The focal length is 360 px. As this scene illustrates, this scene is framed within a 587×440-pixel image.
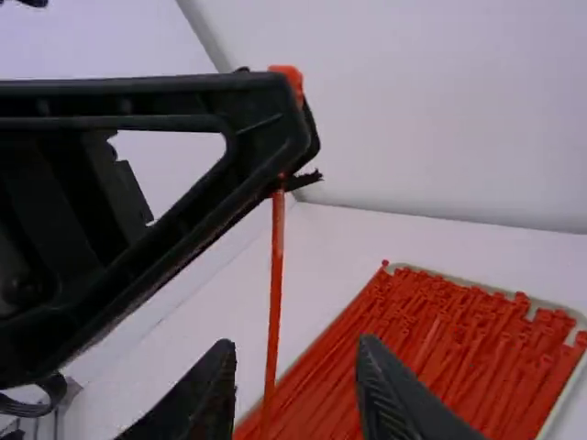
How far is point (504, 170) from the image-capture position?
0.469 meters

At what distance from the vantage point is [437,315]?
41.1 cm

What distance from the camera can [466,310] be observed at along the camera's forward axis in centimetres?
40.0

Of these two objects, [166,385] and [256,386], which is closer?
[256,386]

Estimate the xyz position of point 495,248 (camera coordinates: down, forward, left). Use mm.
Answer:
(32, 470, -264)

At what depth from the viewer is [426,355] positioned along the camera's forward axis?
14.85 inches

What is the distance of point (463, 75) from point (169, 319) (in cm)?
68.2

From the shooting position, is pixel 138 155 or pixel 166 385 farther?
pixel 138 155

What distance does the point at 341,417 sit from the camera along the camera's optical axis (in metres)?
0.373

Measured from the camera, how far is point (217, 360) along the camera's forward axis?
78mm

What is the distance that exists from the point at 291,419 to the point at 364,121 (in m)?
0.461

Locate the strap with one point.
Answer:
[273,293]

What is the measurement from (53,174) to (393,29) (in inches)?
19.18

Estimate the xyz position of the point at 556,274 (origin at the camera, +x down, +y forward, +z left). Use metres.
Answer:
(0.056, 0.395, -0.290)

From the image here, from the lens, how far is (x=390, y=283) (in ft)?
1.639

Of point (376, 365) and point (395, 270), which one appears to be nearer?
point (376, 365)

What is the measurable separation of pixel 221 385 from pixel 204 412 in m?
0.013

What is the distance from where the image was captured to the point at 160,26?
71.6 cm
